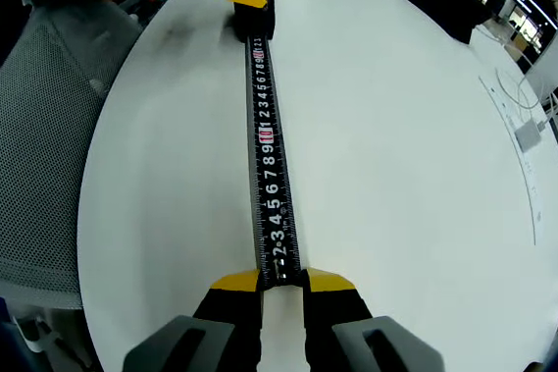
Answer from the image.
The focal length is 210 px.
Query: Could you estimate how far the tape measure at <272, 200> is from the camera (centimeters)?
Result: Approximately 12.8 centimeters
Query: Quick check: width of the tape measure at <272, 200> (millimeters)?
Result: Approximately 24 millimeters
